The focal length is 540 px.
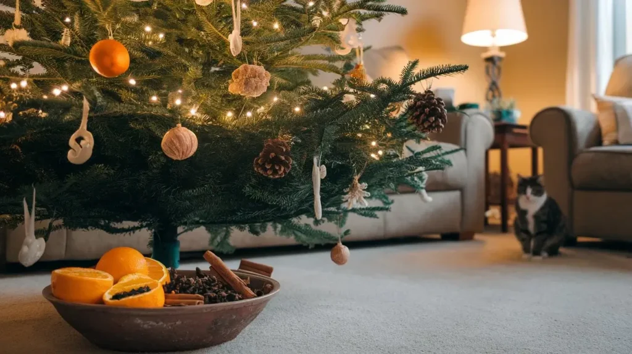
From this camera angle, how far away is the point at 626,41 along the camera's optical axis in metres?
3.22

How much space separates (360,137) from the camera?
1.05 m

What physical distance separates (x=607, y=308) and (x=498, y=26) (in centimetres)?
220

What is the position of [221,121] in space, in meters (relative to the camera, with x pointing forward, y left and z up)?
(0.97, 0.17, 0.10)

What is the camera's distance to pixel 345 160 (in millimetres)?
1060

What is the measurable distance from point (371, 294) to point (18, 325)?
77 cm

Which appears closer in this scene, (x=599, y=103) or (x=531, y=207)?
(x=531, y=207)

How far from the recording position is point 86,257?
171cm

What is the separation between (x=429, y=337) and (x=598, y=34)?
116 inches

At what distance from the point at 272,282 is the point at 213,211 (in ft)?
0.59

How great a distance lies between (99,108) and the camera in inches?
32.9

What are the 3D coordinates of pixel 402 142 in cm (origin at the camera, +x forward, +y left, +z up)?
(111, -18, 7)

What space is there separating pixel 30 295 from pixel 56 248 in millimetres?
345

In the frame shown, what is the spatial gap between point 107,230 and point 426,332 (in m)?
0.66

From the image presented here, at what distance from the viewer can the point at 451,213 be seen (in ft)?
8.02

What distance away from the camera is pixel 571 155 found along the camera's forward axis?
233 cm

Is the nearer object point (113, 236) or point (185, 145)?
point (185, 145)

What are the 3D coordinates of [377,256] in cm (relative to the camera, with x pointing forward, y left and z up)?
(202, -23, -29)

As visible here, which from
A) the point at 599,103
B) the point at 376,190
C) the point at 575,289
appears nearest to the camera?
the point at 376,190

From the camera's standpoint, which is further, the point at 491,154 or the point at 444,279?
the point at 491,154

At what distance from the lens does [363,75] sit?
1188 mm

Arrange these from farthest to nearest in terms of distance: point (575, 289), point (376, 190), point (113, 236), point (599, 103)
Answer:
1. point (599, 103)
2. point (113, 236)
3. point (575, 289)
4. point (376, 190)

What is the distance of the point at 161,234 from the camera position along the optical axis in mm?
1162
